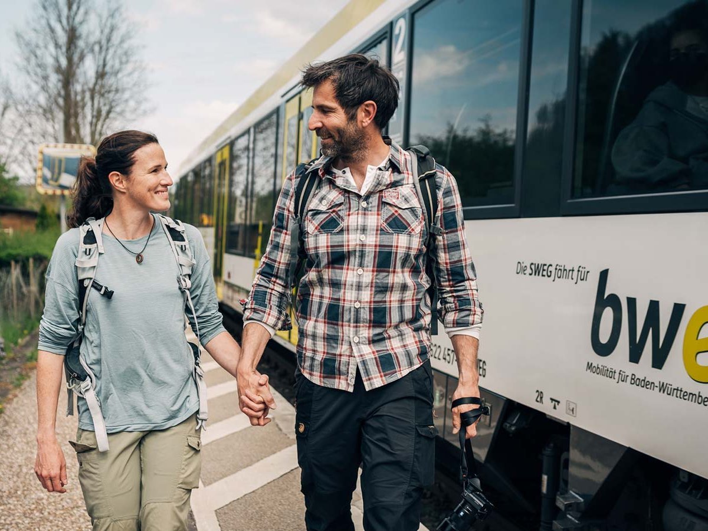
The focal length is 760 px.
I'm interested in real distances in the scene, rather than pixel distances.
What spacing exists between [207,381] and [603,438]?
17.0 ft

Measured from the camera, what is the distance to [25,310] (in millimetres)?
11430

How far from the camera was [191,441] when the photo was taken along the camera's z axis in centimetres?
258

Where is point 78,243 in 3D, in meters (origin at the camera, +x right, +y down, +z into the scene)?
(-0.90, -0.07, 2.50)

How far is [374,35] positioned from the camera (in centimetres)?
526

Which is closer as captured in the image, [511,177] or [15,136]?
[511,177]

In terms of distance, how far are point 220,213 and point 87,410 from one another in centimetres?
1041

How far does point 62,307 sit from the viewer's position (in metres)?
2.44

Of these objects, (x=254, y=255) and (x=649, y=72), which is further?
(x=254, y=255)

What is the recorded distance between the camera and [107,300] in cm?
246

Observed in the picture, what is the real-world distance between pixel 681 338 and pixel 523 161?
4.19ft

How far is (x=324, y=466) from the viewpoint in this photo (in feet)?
8.13

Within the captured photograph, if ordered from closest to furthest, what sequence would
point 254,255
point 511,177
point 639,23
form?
point 639,23, point 511,177, point 254,255

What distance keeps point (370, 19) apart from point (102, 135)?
27419 millimetres

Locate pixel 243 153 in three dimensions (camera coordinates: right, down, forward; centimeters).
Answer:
(-152, -155, 1054)

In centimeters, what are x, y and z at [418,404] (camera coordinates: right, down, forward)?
(21, 45, 246)

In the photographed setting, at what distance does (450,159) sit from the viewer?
4.24 meters

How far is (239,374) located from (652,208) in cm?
152

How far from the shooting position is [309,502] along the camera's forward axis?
2.57 m

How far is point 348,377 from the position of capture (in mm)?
2391

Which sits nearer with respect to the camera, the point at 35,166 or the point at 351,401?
the point at 351,401

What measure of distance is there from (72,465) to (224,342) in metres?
2.74

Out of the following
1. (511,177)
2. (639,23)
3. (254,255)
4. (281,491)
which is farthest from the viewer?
(254,255)
